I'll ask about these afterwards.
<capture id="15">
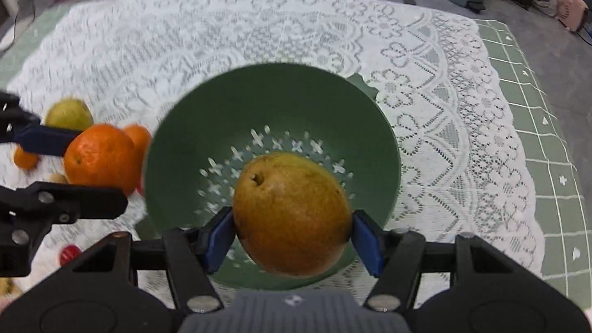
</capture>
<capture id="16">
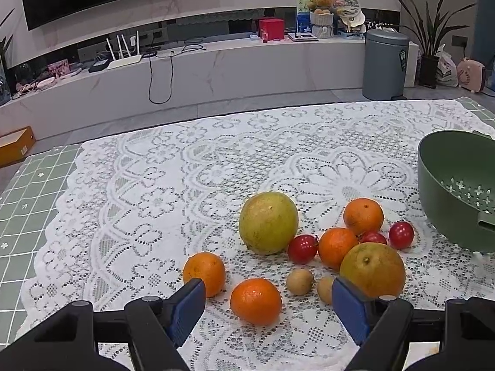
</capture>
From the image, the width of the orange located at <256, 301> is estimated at 4.7 centimetres.
